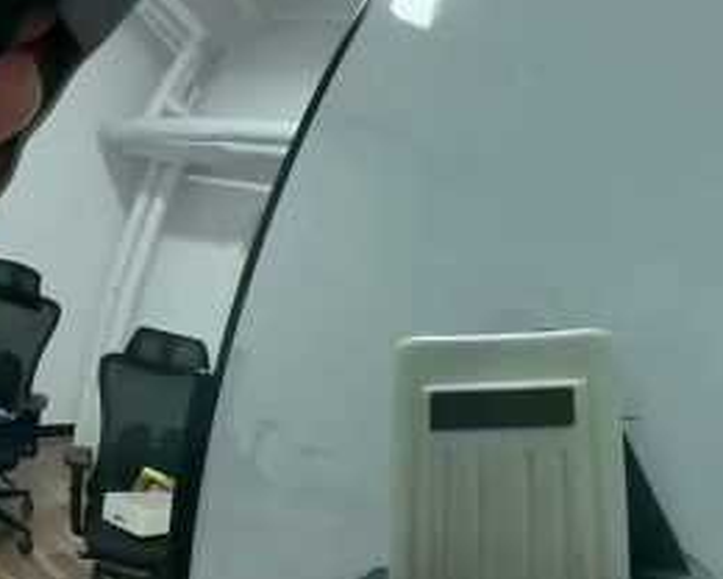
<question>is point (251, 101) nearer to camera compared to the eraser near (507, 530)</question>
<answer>no</answer>
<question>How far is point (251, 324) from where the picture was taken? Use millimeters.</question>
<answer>376 mm</answer>
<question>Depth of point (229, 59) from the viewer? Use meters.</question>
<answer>2.890 m</answer>
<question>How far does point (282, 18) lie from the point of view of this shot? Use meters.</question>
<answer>2.825 m</answer>
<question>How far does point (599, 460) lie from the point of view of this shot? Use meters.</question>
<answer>0.072 m</answer>
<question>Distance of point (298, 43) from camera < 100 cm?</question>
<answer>no</answer>
